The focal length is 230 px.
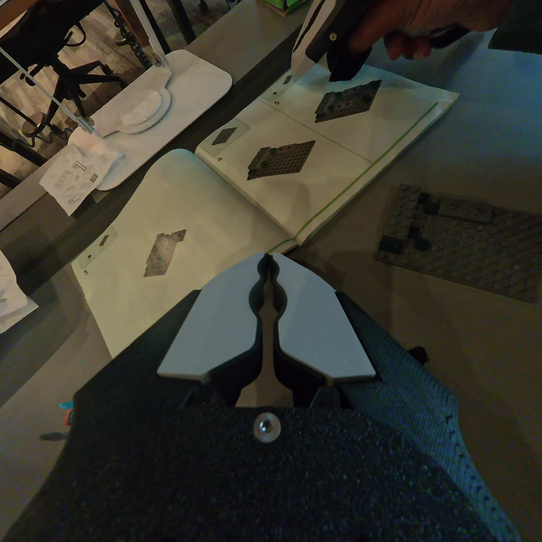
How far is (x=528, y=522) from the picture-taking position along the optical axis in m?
0.117

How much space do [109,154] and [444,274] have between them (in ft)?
1.255

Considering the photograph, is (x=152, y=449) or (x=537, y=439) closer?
(x=152, y=449)

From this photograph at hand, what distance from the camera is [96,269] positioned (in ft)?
0.796

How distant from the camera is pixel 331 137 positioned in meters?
0.225

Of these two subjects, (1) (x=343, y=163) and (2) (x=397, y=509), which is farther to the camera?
(1) (x=343, y=163)

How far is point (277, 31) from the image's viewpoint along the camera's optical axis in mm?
311

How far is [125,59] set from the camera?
1885mm

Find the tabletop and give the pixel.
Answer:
(398,334)

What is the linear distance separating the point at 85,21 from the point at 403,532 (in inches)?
157.59

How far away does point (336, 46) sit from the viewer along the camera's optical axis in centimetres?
19.4

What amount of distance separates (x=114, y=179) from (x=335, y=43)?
0.277 m

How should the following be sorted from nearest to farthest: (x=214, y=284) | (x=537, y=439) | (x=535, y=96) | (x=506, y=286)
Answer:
(x=214, y=284) → (x=537, y=439) → (x=506, y=286) → (x=535, y=96)

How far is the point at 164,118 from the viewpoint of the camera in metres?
0.301

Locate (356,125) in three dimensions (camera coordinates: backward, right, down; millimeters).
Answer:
(-223, 84, -142)

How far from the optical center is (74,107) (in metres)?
1.818

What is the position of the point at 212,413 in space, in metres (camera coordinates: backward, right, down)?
(-0.051, -0.013, 0.032)

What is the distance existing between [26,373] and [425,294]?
36.4 centimetres
